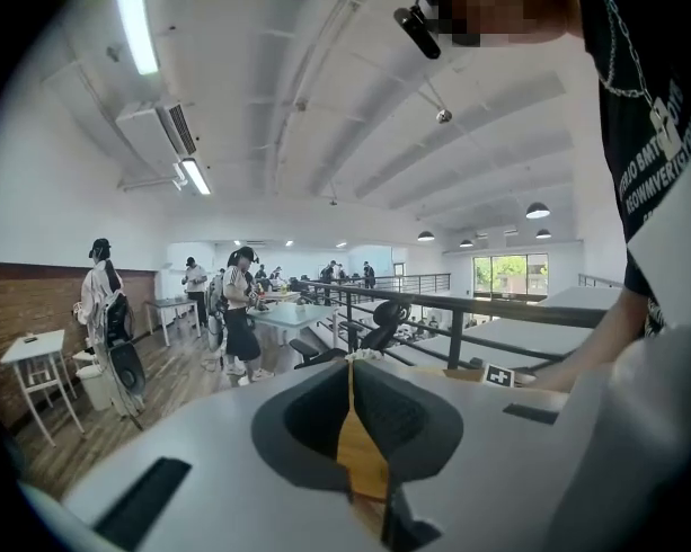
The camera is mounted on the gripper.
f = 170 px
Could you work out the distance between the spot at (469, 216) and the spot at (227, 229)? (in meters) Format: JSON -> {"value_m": 7.88}
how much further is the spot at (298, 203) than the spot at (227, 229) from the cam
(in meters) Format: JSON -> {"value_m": 0.66}
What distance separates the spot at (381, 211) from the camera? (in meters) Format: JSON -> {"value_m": 5.29}
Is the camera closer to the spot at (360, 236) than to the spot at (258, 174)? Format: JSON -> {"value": false}
